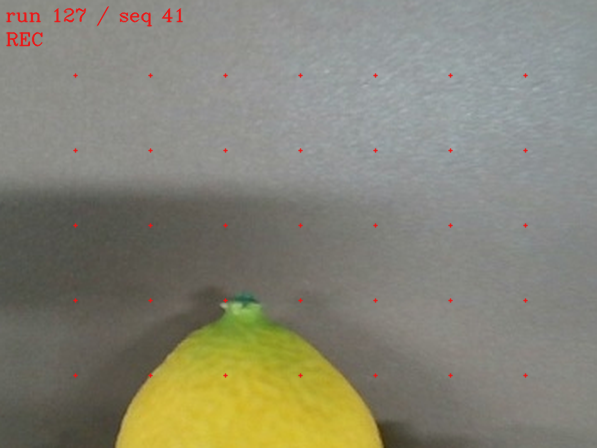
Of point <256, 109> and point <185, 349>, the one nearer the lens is point <185, 349>.
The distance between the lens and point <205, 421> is 12.1 centimetres.
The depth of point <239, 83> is 16.0 centimetres.
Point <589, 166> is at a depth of 16.4 centimetres.
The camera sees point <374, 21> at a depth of 16.0 centimetres.
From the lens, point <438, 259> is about 16.5 centimetres away.
